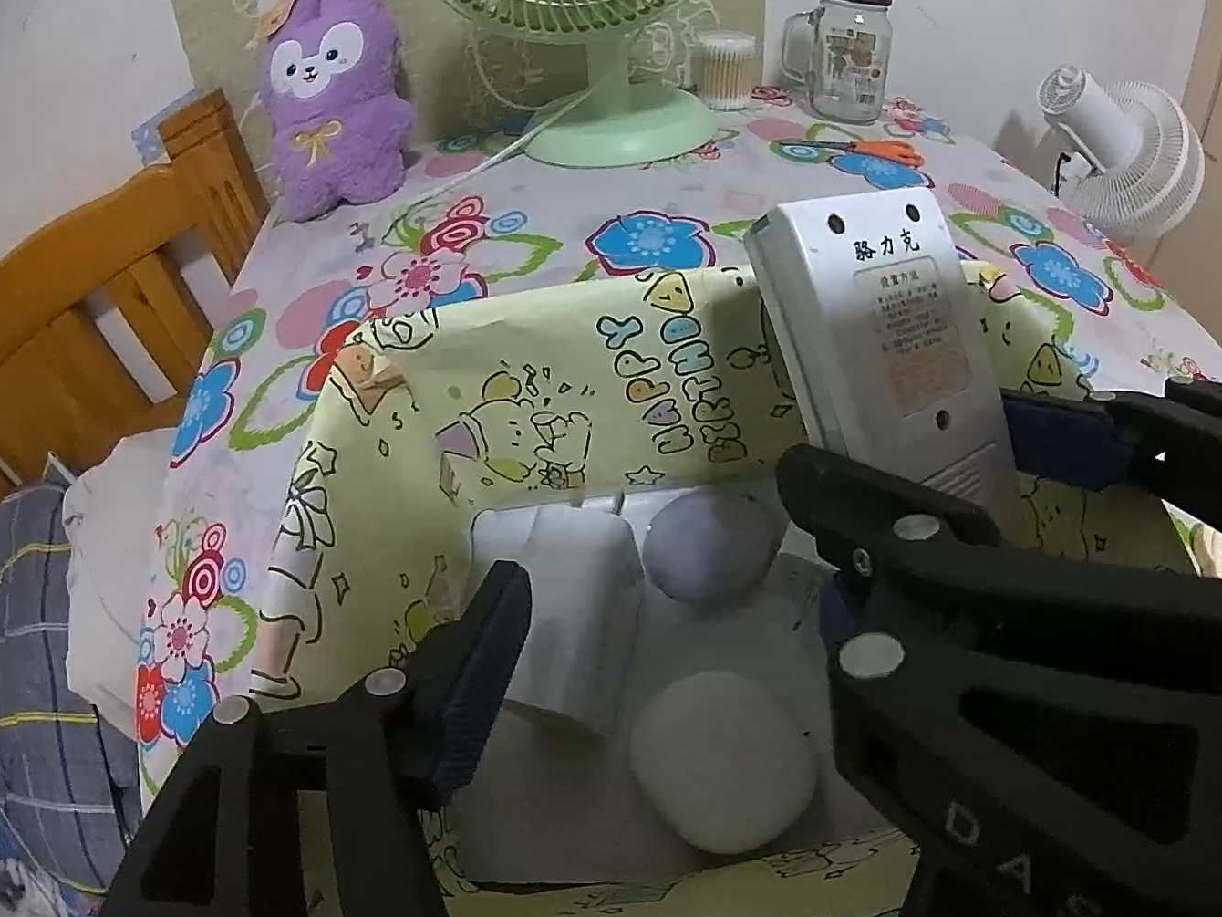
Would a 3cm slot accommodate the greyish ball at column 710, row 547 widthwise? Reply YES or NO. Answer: NO
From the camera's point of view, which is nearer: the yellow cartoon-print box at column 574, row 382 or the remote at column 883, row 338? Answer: The remote
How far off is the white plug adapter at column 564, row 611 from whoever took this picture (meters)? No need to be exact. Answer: About 0.13m
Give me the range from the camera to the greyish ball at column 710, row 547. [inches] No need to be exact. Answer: About 7in
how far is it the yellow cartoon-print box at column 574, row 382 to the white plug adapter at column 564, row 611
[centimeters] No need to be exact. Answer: About 6cm
